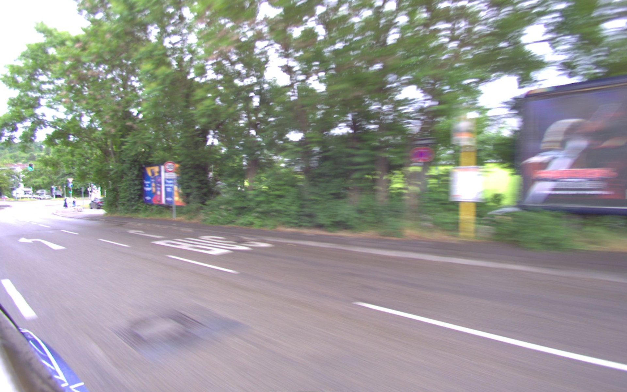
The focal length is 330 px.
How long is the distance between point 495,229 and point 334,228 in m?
4.59

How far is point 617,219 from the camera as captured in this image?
6.96 metres

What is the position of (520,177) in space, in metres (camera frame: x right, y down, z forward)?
(5.22, -0.42, 8.04)

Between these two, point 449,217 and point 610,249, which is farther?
point 449,217

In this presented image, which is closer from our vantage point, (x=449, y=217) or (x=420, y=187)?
(x=449, y=217)

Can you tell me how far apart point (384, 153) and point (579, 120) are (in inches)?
178

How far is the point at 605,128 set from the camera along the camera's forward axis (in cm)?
688

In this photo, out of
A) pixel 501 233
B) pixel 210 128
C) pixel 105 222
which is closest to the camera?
pixel 501 233

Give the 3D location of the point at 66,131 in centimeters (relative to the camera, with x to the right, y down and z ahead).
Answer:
(-1852, -469, 2496)

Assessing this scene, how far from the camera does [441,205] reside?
29.3 ft

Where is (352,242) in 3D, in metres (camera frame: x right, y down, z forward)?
(1.25, 1.31, 9.29)

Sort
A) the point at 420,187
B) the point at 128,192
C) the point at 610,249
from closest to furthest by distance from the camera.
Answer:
the point at 610,249, the point at 420,187, the point at 128,192

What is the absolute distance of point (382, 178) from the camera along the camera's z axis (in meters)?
10.1

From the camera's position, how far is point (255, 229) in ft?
41.7

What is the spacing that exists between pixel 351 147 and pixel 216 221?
7.68 metres

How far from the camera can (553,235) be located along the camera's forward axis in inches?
267

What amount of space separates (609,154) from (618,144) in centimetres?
23

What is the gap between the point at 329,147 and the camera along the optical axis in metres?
11.1

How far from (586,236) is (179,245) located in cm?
1075

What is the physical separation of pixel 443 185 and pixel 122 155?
24432 mm

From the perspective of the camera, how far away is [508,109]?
9.29m

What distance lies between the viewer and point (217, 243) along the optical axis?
432 inches

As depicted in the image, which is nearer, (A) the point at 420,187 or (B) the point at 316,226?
(A) the point at 420,187
